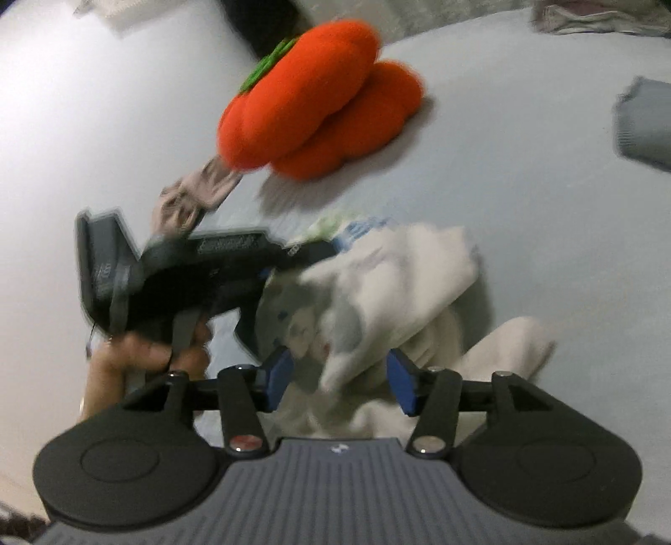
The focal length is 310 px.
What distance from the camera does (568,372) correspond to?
17.0 cm

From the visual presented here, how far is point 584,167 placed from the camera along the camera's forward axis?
9.93 inches

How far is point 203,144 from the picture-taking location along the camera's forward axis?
1.849 metres

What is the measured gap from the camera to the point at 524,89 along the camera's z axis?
0.394 meters

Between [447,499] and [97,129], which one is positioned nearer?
[447,499]

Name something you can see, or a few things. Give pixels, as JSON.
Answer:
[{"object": "cream garment", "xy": [390, 285]}]

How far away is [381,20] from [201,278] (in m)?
2.513

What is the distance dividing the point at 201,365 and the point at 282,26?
2.625m

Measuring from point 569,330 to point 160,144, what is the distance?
6.932 feet

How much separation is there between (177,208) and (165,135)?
49.10 inches

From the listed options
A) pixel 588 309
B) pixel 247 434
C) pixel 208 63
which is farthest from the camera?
pixel 208 63

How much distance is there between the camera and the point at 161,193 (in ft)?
2.805

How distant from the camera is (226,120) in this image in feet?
1.569

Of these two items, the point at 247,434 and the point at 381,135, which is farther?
the point at 381,135

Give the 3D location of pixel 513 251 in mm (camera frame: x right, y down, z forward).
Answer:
(161, -25, 255)

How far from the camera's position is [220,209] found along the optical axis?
789 mm

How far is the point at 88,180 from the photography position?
126.5cm

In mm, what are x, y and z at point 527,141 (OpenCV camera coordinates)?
(247, -179, 324)
